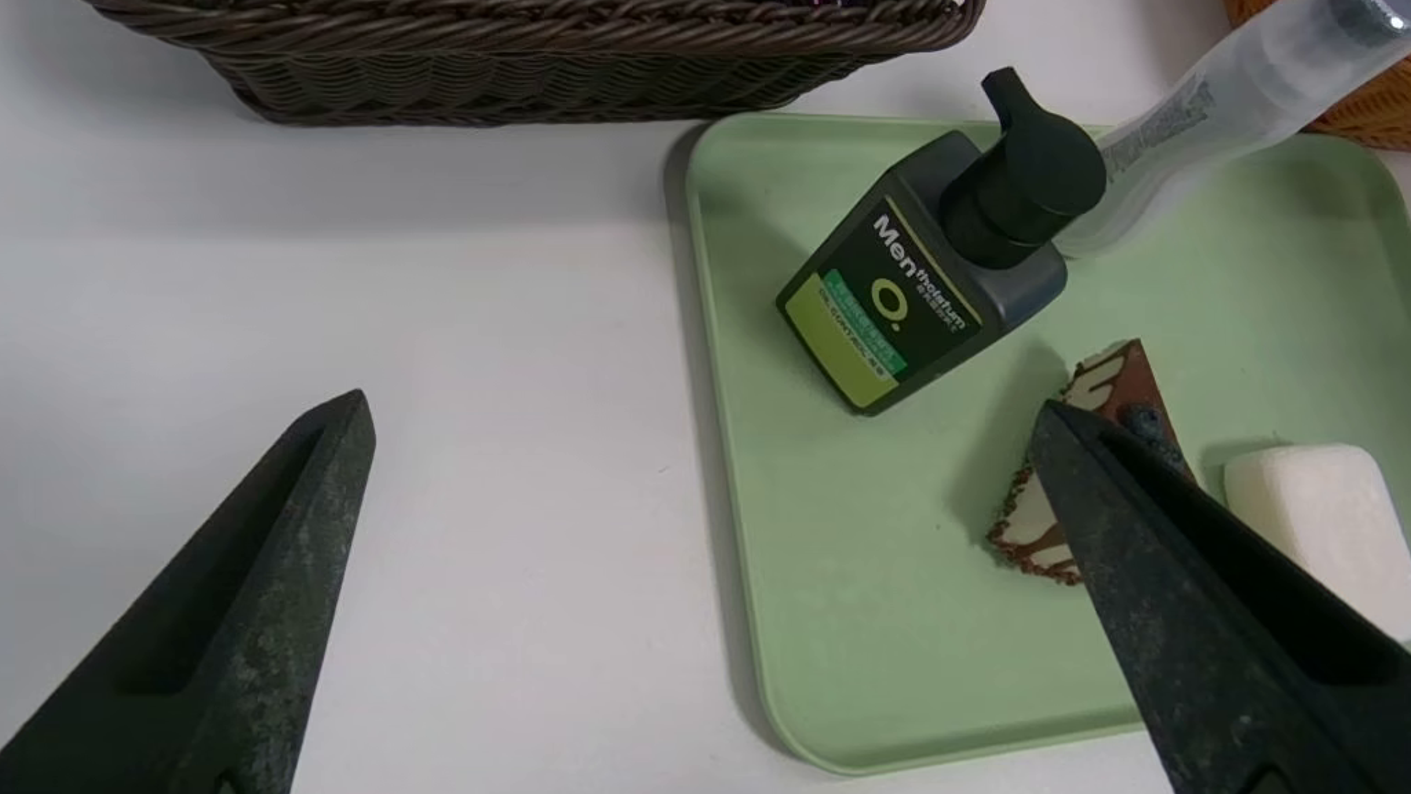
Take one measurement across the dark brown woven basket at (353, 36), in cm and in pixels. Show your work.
Physical size ≈ 25.3 cm
Opposite edges: (157, 37), (962, 37)
Apparent size = 962 - 157 = 805 px
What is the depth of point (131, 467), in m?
0.298
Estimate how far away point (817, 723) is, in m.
0.322
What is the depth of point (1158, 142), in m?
0.338
